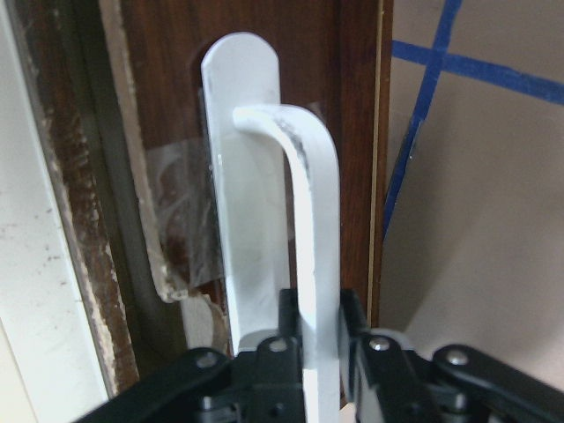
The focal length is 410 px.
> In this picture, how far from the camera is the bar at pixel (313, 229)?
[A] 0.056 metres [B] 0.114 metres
B
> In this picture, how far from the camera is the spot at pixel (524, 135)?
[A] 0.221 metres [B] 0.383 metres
A
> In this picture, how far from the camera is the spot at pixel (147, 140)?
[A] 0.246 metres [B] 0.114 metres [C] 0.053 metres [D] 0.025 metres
B
